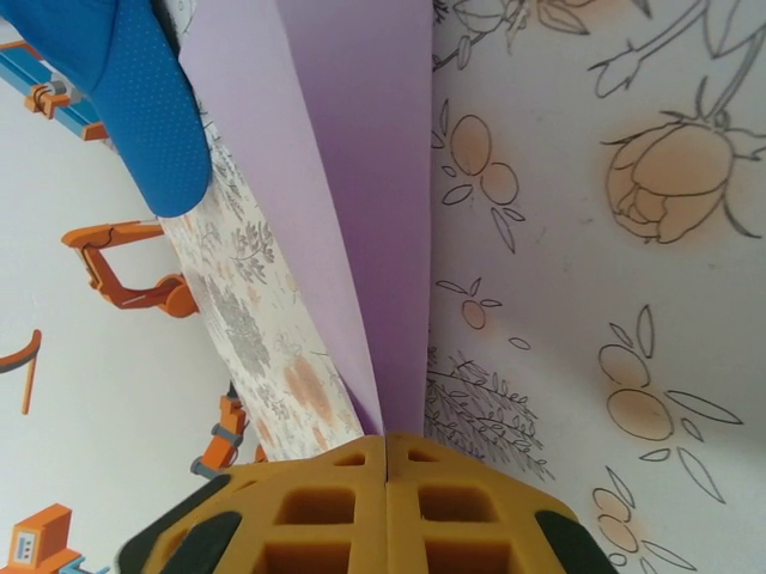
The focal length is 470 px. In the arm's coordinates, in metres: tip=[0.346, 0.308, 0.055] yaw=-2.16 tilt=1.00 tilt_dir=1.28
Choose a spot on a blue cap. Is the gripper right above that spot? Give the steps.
Blue cap: at (108, 44)
Going straight down, the gripper lands at: (526, 370)
Gap right in the picture ≈ -0.242 m
Gap up in the picture ≈ 0.029 m
Picture right, in the arm's axes = (cos(yaw), sin(yaw)) = (cos(-2.16), sin(-2.16)) = (-0.556, -0.831)
Picture up, in the arm's axes = (-sin(yaw), cos(yaw)) = (0.831, -0.556)
Move = gap right * picture right + gap up * picture up = -0.242 * (-0.556, -0.831) + 0.029 * (0.831, -0.556) = (0.159, 0.185) m
New position = tip + move = (0.346, 0.308) + (0.159, 0.185) = (0.505, 0.493) m
Distance to move = sqrt(0.159^2 + 0.185^2) = 0.244 m
Lined up (within 0.02 m)? 0.244 >= 0.02, so no
